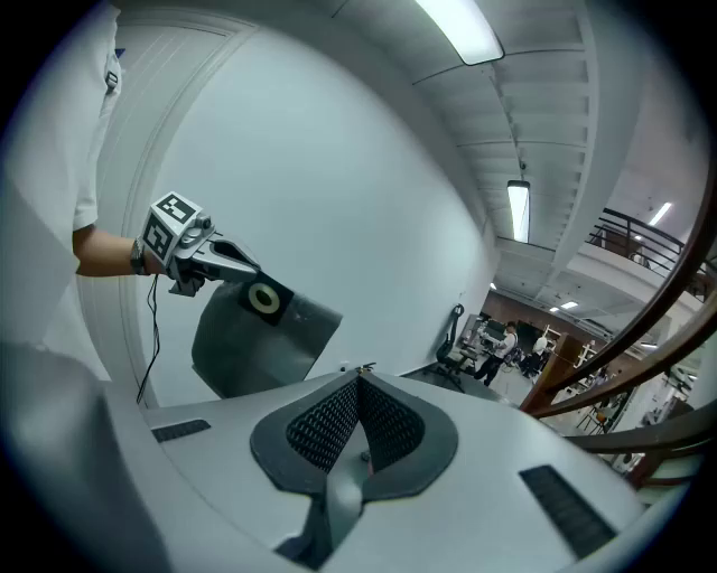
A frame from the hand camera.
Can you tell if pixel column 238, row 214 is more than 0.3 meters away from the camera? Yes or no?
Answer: yes
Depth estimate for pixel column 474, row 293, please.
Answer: 2.6 meters
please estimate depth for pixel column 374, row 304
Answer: 1.2 meters
